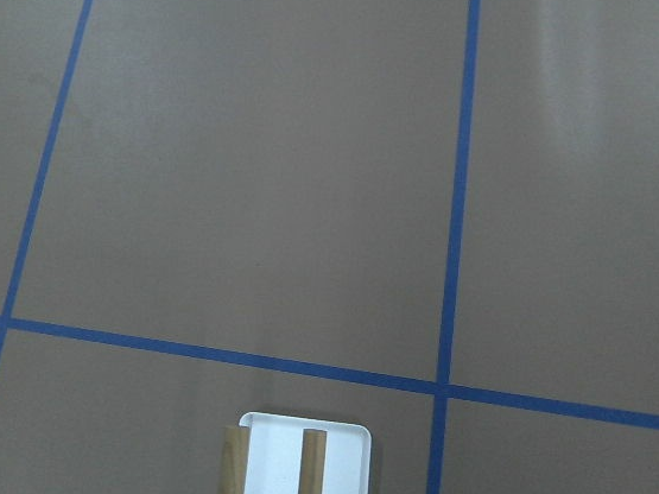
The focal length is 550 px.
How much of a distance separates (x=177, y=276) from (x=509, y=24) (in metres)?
0.373

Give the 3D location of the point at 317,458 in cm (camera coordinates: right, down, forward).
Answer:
(-0.7, 12.9, 33.5)

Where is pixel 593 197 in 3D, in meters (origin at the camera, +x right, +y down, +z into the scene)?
(0.211, -0.040, 0.451)

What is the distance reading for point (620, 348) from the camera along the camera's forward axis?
1.381 feet

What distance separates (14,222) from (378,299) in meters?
0.363

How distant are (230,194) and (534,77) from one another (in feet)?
0.935

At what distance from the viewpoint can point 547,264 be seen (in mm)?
444

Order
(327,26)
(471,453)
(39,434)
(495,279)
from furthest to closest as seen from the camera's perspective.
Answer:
(327,26) → (39,434) → (495,279) → (471,453)

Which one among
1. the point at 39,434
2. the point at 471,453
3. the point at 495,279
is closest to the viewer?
the point at 471,453

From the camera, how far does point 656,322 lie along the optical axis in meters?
0.421

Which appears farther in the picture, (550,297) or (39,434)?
(39,434)

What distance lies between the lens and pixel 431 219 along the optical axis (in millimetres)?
468

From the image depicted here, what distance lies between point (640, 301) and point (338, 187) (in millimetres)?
254

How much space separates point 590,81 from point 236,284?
13.69 inches

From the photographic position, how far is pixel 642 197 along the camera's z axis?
0.445 meters

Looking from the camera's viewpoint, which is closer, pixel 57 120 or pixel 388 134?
pixel 388 134

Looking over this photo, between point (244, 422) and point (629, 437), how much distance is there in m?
0.291

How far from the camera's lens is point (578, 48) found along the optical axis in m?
0.483

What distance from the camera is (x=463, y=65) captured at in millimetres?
497

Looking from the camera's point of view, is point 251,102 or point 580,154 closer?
point 580,154

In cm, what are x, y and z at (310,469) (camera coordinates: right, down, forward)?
(-1.2, 13.5, 33.2)

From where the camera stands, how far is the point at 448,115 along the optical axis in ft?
1.599

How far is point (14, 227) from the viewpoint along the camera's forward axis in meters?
0.531
